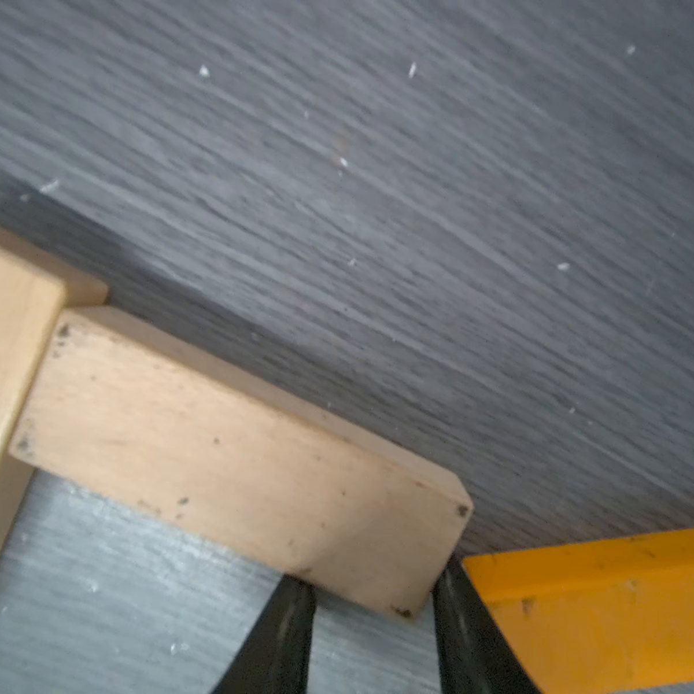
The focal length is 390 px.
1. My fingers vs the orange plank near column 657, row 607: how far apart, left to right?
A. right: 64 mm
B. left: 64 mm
A
